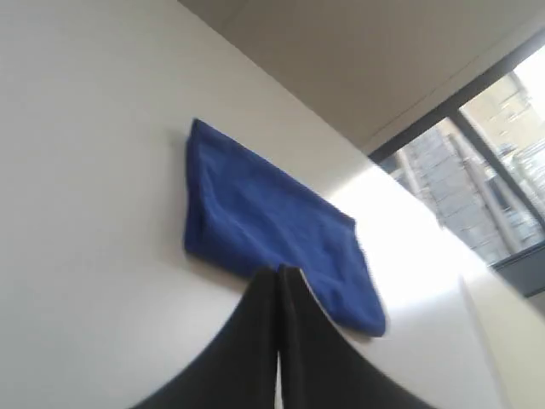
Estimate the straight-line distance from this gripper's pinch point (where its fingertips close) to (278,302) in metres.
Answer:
0.03

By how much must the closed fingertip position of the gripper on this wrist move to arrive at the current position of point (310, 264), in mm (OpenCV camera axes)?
(41, 54, 338)

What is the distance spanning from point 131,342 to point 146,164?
161 mm

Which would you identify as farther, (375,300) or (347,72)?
(347,72)

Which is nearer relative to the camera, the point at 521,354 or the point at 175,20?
the point at 175,20

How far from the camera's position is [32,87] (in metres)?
0.33

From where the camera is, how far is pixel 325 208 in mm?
546

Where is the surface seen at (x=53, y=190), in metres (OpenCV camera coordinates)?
(-0.147, 0.003, 0.284)

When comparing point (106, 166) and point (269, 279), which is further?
point (106, 166)

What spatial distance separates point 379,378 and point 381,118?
111.5cm

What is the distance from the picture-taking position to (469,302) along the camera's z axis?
32.69 inches

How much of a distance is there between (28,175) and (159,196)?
0.349 feet

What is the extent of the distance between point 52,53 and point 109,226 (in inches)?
6.80

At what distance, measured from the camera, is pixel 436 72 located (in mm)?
1026

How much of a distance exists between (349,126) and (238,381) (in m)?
1.11

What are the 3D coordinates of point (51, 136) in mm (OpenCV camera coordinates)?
(-161, -36, 310)

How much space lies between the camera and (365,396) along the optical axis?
2.40 inches

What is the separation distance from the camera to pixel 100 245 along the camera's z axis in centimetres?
28.7

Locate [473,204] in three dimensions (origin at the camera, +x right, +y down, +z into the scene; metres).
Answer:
(1.350, 0.129, 2.817)

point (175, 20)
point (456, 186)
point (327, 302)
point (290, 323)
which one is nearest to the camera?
point (290, 323)

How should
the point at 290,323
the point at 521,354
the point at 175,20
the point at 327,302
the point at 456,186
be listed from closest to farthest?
the point at 290,323, the point at 327,302, the point at 175,20, the point at 521,354, the point at 456,186

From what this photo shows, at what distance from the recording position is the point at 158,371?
0.877 ft

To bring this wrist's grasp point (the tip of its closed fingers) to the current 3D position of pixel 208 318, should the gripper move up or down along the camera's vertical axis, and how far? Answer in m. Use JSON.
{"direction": "down", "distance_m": 0.071}

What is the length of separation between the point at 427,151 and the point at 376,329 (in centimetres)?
289.7

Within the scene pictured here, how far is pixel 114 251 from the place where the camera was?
0.29 metres

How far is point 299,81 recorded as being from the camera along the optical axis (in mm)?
1017

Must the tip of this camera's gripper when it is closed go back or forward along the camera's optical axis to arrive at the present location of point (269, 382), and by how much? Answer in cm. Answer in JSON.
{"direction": "back", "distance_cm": 5.0}
